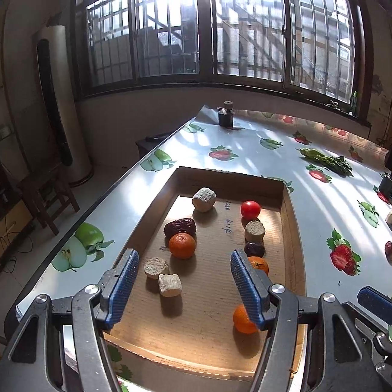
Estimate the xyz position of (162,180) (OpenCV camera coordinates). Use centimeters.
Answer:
(-6.8, -3.1, 37.1)

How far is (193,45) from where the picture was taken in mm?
1144

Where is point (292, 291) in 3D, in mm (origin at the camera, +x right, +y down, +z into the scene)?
(115, 109, 175)

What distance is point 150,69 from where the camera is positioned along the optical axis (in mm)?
1392

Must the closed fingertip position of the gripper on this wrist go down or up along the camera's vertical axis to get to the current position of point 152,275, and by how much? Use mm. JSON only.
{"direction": "down", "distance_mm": 52}

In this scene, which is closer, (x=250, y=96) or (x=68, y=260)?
(x=68, y=260)

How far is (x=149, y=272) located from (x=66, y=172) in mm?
1913

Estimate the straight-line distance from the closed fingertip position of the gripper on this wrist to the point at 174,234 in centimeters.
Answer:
11.6

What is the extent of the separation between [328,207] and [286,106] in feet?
3.583

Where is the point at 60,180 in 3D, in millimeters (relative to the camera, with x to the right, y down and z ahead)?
(-1090, -136, 1208)

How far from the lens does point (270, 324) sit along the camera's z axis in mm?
58

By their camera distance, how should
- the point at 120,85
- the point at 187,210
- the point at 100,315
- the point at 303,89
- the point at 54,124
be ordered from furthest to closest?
the point at 120,85 → the point at 54,124 → the point at 303,89 → the point at 187,210 → the point at 100,315

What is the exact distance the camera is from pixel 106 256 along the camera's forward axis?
0.227 metres

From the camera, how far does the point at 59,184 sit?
1342 mm

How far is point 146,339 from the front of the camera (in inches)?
5.73

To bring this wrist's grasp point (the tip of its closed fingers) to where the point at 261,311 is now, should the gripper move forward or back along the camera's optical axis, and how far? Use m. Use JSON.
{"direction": "back", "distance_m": 0.065}

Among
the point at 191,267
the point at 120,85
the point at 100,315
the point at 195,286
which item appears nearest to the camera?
the point at 100,315

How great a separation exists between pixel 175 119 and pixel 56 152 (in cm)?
124.7

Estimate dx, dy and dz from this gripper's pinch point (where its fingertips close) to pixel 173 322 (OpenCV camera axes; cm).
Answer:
(-1.4, 9.5, 3.5)

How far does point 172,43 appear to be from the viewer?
1163 millimetres

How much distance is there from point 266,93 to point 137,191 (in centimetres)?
120.6

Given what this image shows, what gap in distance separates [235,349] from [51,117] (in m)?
1.947

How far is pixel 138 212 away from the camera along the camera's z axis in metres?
0.299

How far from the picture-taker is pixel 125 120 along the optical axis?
4.931 ft

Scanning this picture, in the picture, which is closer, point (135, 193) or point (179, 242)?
point (179, 242)

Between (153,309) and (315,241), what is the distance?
256 mm

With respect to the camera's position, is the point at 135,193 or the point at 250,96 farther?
the point at 250,96
